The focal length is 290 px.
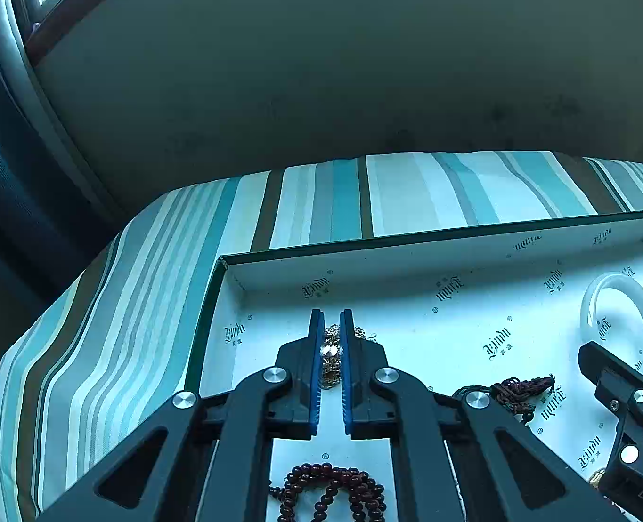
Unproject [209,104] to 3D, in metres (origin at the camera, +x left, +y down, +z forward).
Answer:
(0.203, -0.277, 0.437)

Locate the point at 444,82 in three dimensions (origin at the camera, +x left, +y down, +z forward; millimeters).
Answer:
(-207, -301, 390)

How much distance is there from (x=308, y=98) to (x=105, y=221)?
0.549 m

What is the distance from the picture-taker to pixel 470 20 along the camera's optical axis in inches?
11.35

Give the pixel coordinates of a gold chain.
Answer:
(330, 358)

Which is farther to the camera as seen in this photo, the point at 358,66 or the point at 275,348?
the point at 358,66

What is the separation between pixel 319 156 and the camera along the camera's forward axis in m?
0.528

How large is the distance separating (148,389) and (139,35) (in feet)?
1.735

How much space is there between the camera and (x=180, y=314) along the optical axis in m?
0.205

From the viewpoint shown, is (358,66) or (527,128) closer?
(358,66)

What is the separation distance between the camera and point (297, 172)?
28.1cm

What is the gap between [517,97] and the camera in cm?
38.4

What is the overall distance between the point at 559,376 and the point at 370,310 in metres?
0.119

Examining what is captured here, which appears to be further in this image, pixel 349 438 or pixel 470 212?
pixel 470 212

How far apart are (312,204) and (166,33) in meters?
0.414

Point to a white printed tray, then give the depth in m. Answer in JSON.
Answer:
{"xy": [427, 237], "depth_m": 0.143}

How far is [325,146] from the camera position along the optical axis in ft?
1.675

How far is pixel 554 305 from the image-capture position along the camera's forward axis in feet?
0.429

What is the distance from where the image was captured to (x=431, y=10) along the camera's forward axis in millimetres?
289
